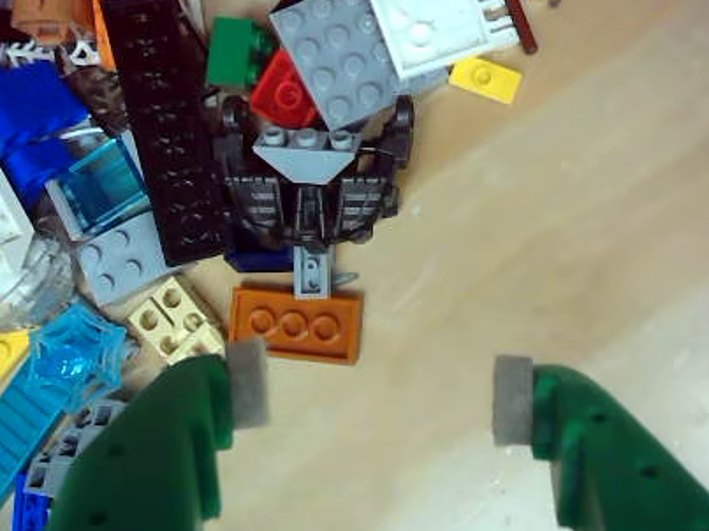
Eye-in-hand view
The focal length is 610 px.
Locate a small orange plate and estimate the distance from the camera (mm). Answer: <294, 322>, 203 mm
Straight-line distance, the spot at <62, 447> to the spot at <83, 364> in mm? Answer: About 29 mm apart.
